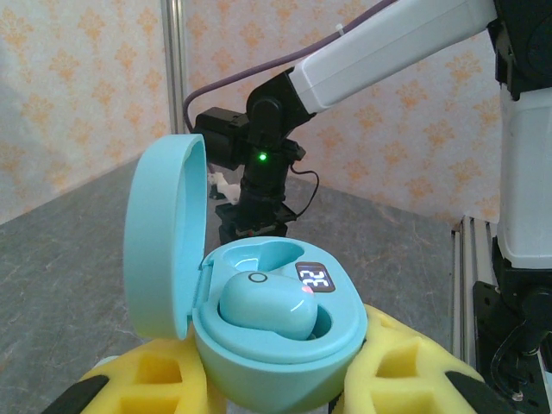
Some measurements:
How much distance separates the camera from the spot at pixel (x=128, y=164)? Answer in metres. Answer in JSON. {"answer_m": 0.780}
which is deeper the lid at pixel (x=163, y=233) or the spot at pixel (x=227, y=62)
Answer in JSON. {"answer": "spot at pixel (x=227, y=62)"}
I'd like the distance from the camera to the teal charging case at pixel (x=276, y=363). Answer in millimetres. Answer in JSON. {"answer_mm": 59}
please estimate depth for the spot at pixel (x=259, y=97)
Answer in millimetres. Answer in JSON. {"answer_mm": 363}
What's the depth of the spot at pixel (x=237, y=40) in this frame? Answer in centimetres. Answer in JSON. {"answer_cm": 75.1}
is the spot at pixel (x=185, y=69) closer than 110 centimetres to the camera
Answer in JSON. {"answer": true}
